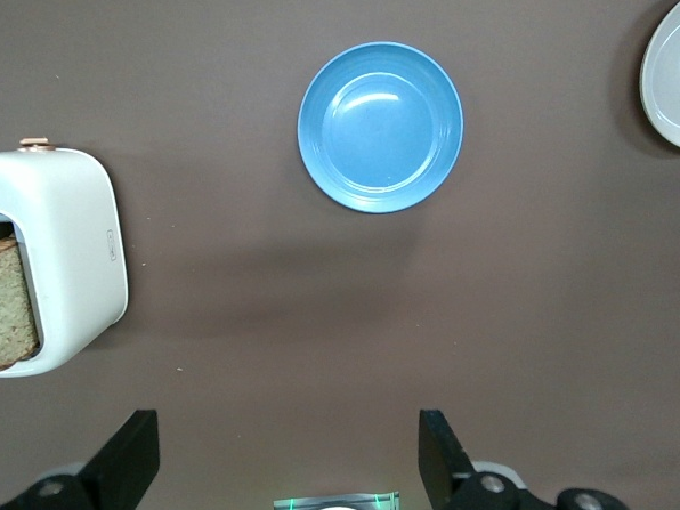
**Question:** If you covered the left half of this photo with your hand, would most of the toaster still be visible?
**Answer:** no

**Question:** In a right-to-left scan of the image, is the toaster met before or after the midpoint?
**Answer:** after

